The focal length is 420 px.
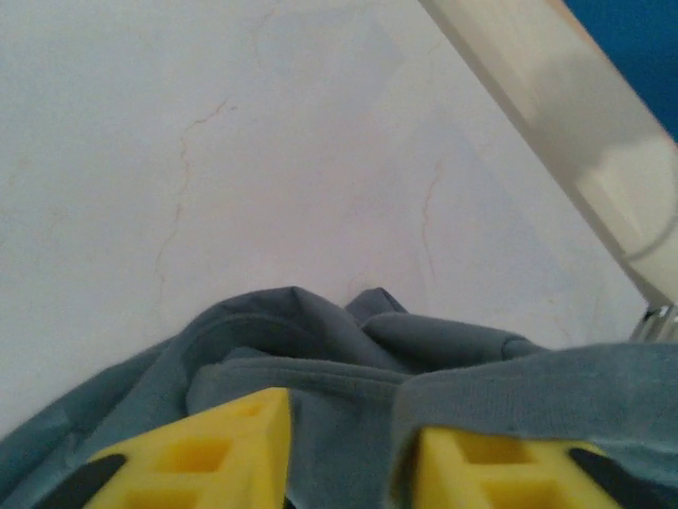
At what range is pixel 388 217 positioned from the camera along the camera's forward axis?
0.446 meters

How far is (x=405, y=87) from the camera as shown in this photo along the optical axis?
549 millimetres

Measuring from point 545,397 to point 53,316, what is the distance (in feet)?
1.030

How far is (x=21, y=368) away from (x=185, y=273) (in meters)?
0.121

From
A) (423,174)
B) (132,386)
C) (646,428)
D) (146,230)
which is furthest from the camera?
(423,174)

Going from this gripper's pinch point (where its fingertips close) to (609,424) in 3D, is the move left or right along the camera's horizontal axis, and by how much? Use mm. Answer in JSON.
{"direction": "right", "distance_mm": 41}

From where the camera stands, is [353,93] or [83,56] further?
[353,93]

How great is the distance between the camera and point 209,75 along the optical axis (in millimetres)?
418

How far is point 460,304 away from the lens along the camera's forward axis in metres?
0.442

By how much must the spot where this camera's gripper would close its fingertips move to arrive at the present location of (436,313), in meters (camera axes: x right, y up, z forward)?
(0.098, -0.026, 0.330)

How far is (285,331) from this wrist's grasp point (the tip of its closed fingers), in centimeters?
21.5

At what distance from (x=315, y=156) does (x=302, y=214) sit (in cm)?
7.4

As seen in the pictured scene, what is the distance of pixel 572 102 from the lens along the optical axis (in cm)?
61.5

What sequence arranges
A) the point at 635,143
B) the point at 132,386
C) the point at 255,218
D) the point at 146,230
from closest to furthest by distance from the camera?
the point at 132,386 < the point at 146,230 < the point at 255,218 < the point at 635,143

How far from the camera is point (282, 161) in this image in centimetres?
41.6

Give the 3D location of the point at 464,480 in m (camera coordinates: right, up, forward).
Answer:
(0.017, -0.031, 0.057)

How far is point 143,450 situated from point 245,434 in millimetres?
16

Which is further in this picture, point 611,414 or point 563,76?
point 563,76

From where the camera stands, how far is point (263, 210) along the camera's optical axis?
1.261 feet

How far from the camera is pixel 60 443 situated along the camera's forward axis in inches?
9.40

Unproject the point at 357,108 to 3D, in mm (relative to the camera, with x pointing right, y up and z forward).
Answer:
(21, 172, 492)

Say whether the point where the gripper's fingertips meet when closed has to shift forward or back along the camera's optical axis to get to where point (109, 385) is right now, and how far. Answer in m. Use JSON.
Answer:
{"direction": "forward", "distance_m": 0.168}

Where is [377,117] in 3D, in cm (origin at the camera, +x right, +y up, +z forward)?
(4.6, 16.5, 50.2)

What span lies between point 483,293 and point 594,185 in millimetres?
332

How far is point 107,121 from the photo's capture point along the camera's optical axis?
35.2cm

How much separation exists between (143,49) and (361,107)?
0.238 m
